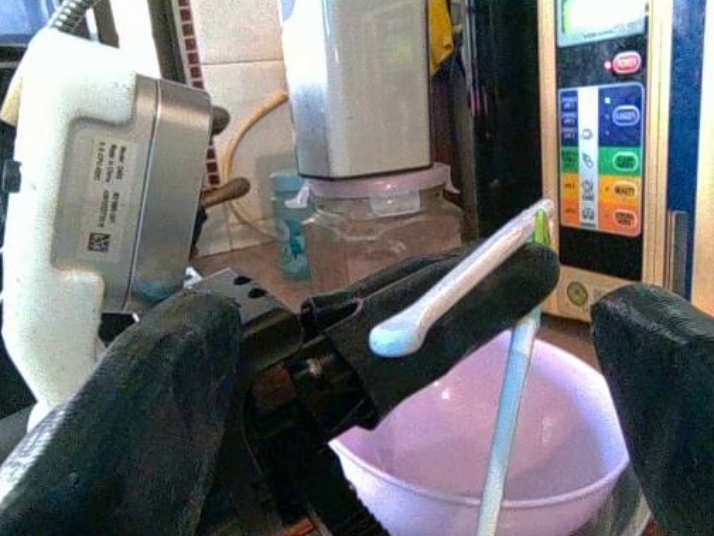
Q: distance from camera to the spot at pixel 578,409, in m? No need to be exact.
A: About 0.28 metres.
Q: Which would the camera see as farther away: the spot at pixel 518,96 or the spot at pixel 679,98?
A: The spot at pixel 518,96.
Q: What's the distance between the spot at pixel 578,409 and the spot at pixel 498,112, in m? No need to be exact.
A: About 0.27 metres.
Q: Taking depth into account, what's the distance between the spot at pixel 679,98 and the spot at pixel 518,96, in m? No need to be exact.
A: About 0.13 metres.
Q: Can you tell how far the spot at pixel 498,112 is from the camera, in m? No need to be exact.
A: About 0.46 metres.
